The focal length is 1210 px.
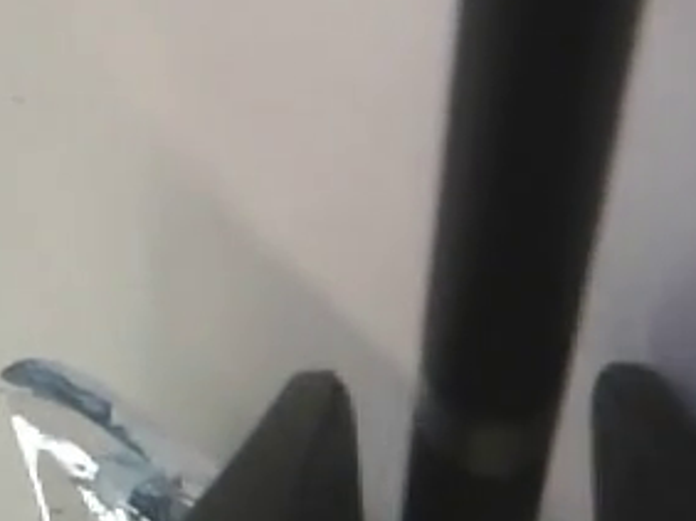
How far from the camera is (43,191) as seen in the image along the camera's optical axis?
24.2 cm

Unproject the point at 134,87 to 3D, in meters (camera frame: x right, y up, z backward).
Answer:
(-0.032, 0.026, -0.187)

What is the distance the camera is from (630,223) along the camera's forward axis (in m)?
0.108

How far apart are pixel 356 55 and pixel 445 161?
17 millimetres

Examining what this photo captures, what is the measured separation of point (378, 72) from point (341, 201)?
0.075ft

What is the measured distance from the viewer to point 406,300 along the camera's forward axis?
0.480ft

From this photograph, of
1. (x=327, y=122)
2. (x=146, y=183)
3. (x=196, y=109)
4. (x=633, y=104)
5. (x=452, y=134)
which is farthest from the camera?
(x=146, y=183)

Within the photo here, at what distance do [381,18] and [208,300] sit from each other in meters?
0.080

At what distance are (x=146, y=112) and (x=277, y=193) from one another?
0.035 meters

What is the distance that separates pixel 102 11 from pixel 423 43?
0.258ft

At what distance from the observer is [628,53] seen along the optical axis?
0.099 meters

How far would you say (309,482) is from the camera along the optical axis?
0.096 meters

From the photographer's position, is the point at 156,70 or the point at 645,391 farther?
the point at 156,70

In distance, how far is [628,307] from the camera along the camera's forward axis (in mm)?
113

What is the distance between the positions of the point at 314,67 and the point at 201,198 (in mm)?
47

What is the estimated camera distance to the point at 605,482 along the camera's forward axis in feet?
0.348

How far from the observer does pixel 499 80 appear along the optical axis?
0.369ft

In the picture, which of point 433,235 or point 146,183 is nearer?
point 433,235

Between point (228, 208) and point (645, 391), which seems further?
point (228, 208)

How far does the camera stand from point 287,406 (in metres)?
0.110

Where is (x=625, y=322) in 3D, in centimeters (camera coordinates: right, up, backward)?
(2.6, -0.6, -11.5)

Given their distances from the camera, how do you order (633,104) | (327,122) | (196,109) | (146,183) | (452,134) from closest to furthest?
(633,104) < (452,134) < (327,122) < (196,109) < (146,183)

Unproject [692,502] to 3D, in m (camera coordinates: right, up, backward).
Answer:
(0.025, -0.017, -0.089)
